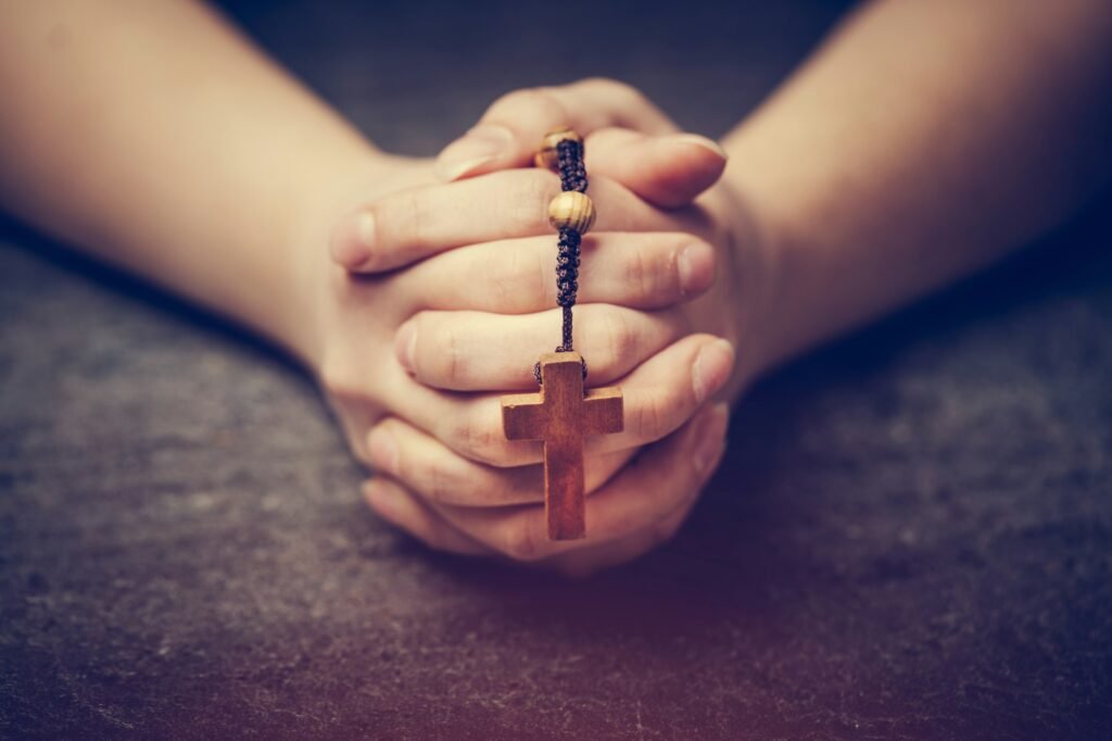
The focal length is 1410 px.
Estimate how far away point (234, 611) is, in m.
0.36
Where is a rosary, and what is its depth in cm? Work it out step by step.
Pixel: (565, 366)
Opposite edges: (561, 540), (568, 129)
Span in the image = sqrt((568 - 561)**2 + (540 - 129)**2) = 411 px
Actual span ~ 9.7 cm
Depth = focal length * actual span / span in the image = 1410 * 9.7 / 411 = 33.3 cm
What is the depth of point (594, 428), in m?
0.33
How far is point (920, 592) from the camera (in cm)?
36.2
